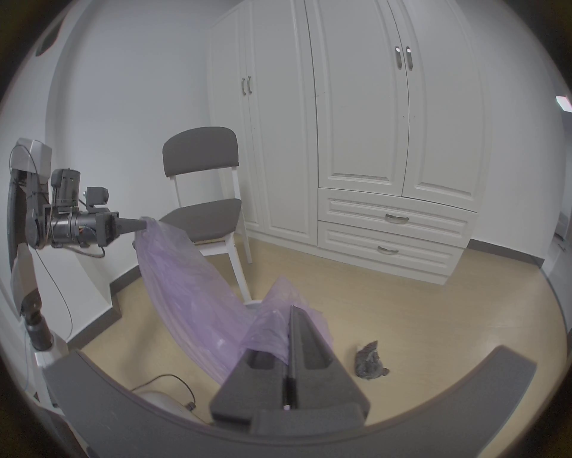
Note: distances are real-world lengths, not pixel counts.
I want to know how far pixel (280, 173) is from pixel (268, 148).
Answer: 15.9 centimeters
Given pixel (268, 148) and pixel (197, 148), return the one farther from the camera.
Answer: pixel (268, 148)
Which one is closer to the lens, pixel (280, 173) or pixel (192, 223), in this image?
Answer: pixel (192, 223)
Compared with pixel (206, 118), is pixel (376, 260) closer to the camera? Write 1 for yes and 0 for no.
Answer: 1
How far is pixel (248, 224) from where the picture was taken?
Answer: 119.0 centimeters
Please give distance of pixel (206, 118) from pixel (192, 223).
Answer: 105.6 centimeters
